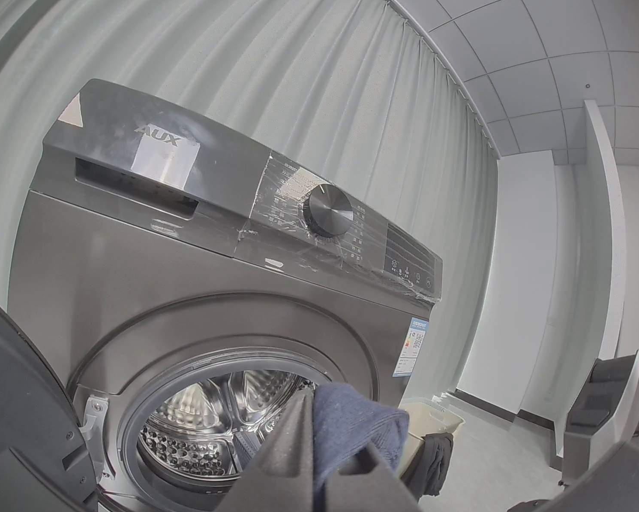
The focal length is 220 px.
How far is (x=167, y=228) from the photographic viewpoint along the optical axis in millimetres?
173

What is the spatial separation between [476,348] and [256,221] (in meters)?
2.573

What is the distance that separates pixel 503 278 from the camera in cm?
192.3

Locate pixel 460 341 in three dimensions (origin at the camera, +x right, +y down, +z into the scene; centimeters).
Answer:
(132.9, 77.4, 178.0)

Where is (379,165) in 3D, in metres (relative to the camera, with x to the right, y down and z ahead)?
(0.307, -0.468, 1.087)

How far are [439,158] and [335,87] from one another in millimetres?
922

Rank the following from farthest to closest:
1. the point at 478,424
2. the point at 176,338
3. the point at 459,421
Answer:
1. the point at 478,424
2. the point at 459,421
3. the point at 176,338

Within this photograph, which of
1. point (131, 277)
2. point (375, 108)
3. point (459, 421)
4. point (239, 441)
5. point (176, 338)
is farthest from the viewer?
point (375, 108)

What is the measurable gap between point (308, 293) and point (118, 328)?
0.660 feet

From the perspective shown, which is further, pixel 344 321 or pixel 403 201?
pixel 403 201

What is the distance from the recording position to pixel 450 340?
65.07 inches

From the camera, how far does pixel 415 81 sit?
1.299 meters

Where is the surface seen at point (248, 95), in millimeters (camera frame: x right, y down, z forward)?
(-263, -612, 723)

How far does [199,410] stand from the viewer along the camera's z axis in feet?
1.450

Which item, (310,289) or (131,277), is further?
(310,289)

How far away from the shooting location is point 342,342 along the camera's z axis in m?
0.296

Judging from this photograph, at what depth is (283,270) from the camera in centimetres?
23.4

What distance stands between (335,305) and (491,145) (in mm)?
3255

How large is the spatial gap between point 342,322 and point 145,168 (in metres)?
0.276

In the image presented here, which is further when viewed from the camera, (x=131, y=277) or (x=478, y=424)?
(x=478, y=424)

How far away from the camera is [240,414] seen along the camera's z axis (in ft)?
1.643

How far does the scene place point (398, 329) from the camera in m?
0.346

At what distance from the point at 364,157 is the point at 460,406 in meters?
2.376
